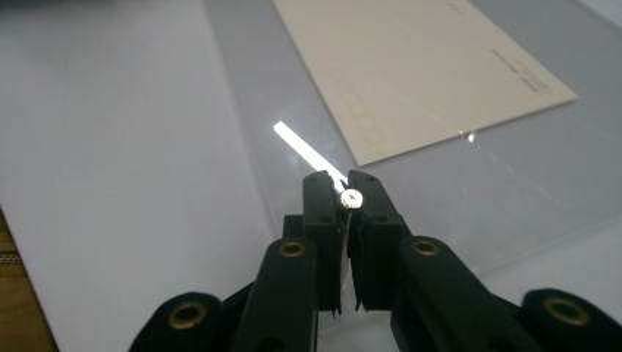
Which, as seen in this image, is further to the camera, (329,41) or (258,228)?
(329,41)

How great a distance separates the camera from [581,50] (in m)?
0.20

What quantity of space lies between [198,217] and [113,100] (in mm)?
100

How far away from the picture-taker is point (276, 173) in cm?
15.9

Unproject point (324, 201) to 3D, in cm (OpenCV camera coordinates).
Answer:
(0.4, 0.7, 9.0)

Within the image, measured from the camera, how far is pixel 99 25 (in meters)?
0.23

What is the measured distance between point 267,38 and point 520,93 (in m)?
0.16

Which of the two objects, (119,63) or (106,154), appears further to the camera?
(119,63)

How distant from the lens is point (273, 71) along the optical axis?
0.20 meters

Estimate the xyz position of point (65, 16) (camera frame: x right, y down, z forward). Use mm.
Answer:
(-180, -118, 233)

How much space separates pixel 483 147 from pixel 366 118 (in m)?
0.06

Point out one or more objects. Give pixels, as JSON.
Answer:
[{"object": "small silver standoff", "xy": [349, 198]}]

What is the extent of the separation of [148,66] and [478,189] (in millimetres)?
206

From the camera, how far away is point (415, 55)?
20.3cm

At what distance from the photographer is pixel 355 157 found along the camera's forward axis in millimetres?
163

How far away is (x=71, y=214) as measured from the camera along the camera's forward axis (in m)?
0.15

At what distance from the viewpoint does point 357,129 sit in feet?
0.57
